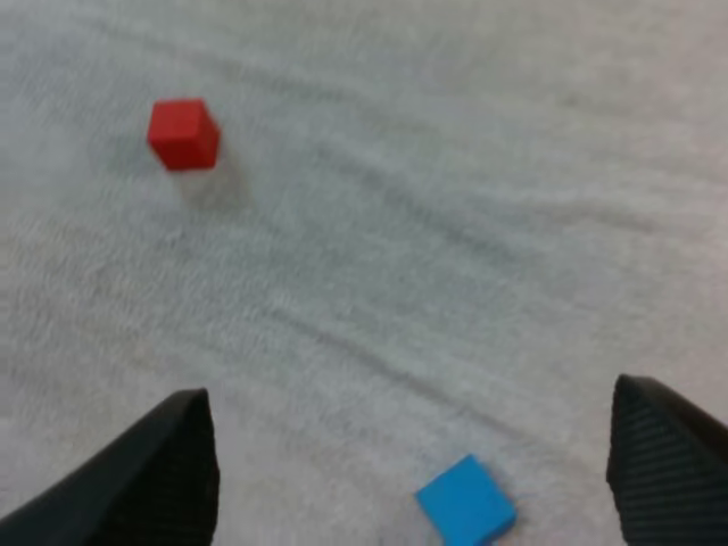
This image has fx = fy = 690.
- If the robot grabbed the blue cube at pixel (463, 503) when it meant to grab the red cube at pixel (183, 135), did it err to the right or left?
- right
- If we keep only the pixel columns to the right of the blue cube at pixel (463, 503)'s center, is the red cube at pixel (183, 135)'s center kept?
- no
